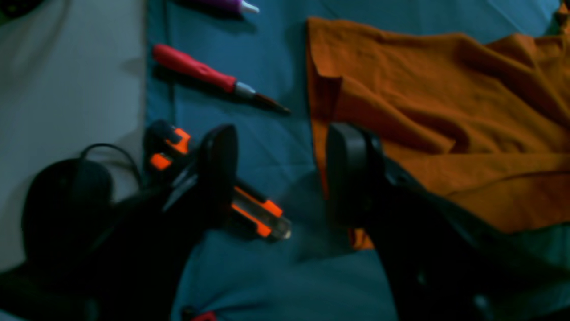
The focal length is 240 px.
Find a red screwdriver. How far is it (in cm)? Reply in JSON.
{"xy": [171, 58], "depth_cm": 22.6}
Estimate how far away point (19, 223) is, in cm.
20.5
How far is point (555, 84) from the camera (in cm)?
29.9
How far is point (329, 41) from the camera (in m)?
0.265
